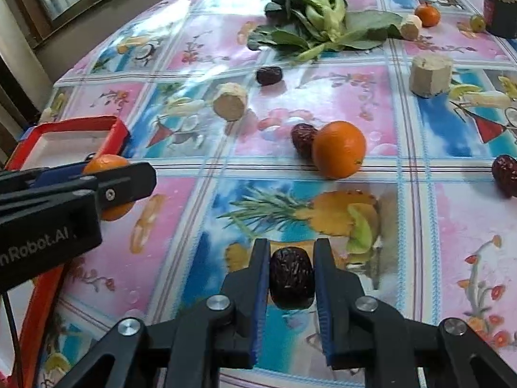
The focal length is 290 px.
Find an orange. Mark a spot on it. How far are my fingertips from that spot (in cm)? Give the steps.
Where the fingertips would meet: at (291, 255), depth ≈ 12.9 cm
Orange: at (339, 150), depth ≈ 16.4 cm
Forward = object depth − fingertip depth = 16.4 − 12.9 = 3.5 cm
Right of the fingertips ≈ 2.7 cm
Down from the fingertips ≈ -5.0 cm
Straight-line distance = √(forward² + right² + down²) = √(3.5² + 2.7² + (-5.0)²) = 6.7 cm
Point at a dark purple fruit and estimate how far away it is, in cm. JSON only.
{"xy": [291, 272], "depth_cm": 10.7}
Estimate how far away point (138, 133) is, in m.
0.276
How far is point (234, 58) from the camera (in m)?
0.327
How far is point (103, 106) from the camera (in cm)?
31.5
